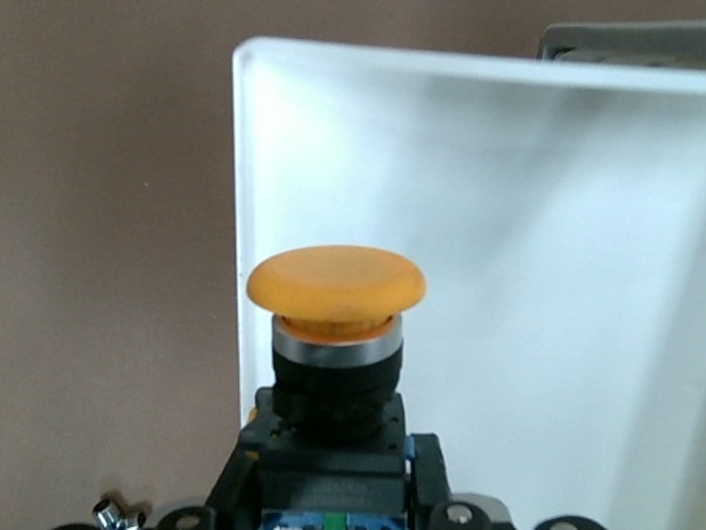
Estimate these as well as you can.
**Question:** Can you see an orange-yellow mushroom cap? Answer yes or no.
**Answer:** Yes

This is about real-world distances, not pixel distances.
**Question:** Can you measure the point at x=160, y=303 to the point at x=212, y=479? A rough figure will do.
**Answer:** 18 centimetres

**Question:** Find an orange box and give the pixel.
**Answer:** This photo doesn't show any orange box.

**Question:** Give the depth of the point at x=344, y=22 relative to the camera. A rough figure will do.
**Answer:** 40 centimetres

